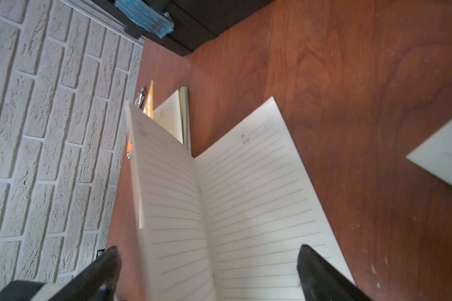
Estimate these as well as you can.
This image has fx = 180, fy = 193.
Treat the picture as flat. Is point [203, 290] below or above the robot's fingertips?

Below.

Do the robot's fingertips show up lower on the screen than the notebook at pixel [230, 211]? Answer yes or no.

Yes.

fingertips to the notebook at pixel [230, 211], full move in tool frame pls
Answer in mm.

22 mm right, 58 mm down, 95 mm forward.

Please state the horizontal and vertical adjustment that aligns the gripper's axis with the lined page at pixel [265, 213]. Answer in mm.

53 mm right, 37 mm down.

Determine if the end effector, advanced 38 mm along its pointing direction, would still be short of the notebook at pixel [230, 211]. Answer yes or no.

Yes.

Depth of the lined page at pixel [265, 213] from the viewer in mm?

173 mm.

